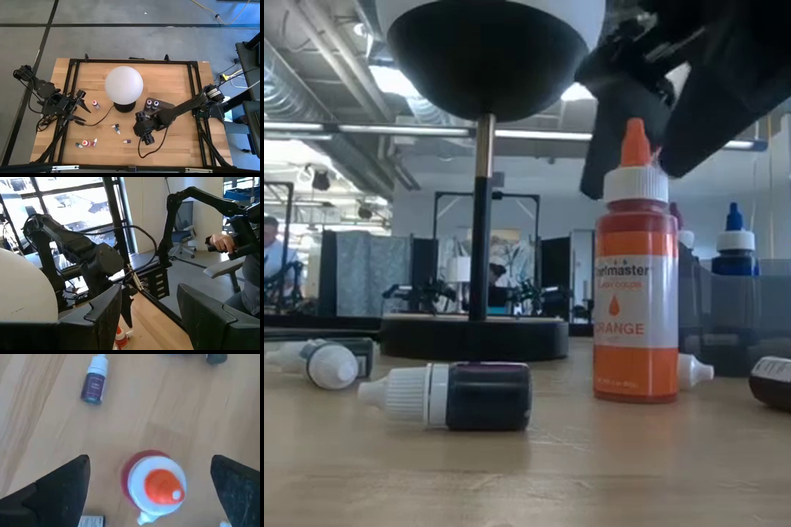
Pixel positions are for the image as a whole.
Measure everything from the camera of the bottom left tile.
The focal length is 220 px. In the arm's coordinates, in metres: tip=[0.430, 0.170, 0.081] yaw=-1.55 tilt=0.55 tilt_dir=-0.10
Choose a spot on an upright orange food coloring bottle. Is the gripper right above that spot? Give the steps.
Upright orange food coloring bottle: pixel (154, 484)
Going straight down, the gripper lands at: (147, 466)
Error right in the image ~ 0.000 m
Error up in the image ~ -0.008 m
Image right, in the arm's axes = (cos(yaw), sin(yaw)) = (cos(-1.55), sin(-1.55)) = (0.021, -1.000)
Image up, in the arm's axes = (-sin(yaw), cos(yaw)) = (1.000, 0.021)
Move = error right * image right + error up * image up = 0.000 * (0.021, -1.000) + (-0.008) * (1.000, 0.021) = (-0.008, 0.000) m
New position = tip + move = (0.430, 0.170) + (-0.008, 0.000) = (0.422, 0.170) m
Length of the move = sqrt((-0.008)**2 + 0.000**2) = 0.008 m
Lined up (within 0.02 m)? 0.008 < 0.02, so yes
